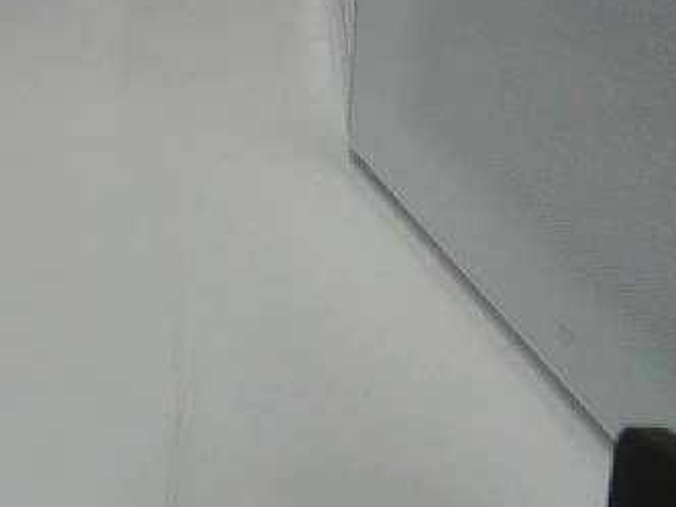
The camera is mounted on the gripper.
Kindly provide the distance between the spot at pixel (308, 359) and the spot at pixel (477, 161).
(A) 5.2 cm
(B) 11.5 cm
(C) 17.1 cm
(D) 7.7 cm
B
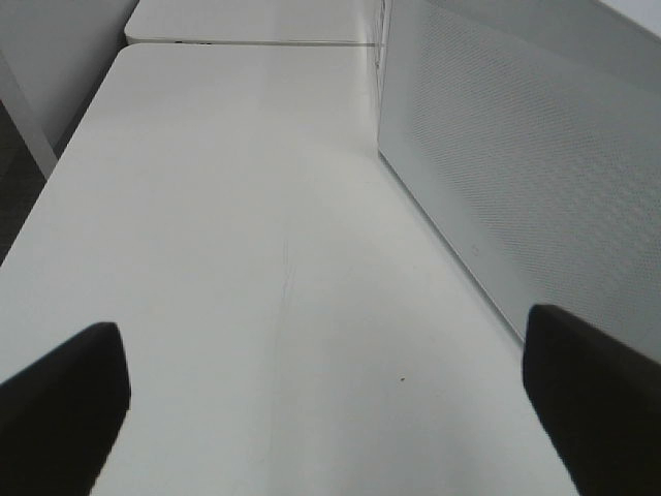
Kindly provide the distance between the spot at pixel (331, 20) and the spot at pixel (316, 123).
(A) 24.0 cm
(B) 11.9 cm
A
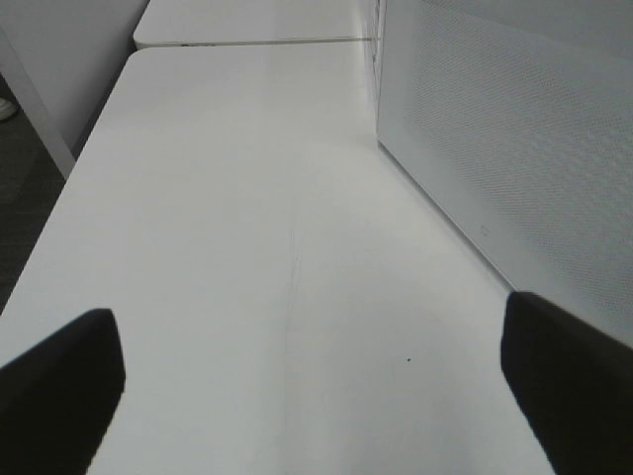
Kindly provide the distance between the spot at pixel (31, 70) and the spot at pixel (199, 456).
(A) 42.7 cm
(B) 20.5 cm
A
